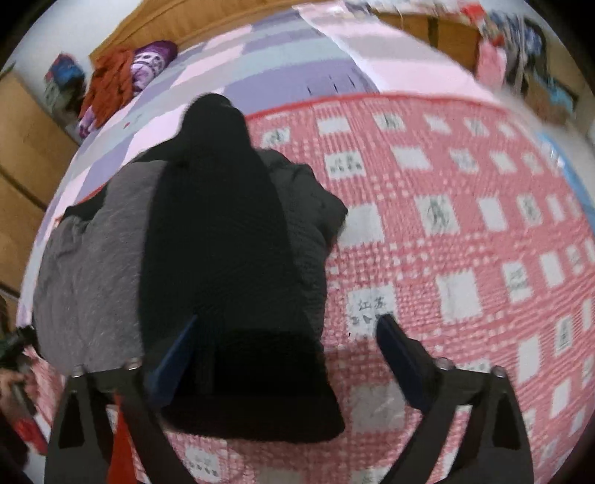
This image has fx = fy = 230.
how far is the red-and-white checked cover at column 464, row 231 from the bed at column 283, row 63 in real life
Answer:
56.4 centimetres.
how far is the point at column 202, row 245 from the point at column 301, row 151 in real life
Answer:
19.6 centimetres.
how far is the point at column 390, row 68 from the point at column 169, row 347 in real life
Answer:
57.9 centimetres.
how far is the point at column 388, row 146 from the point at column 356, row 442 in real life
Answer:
30.9 centimetres.
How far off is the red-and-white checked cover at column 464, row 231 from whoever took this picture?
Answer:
17.7 centimetres.
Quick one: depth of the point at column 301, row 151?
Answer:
26.7 centimetres.
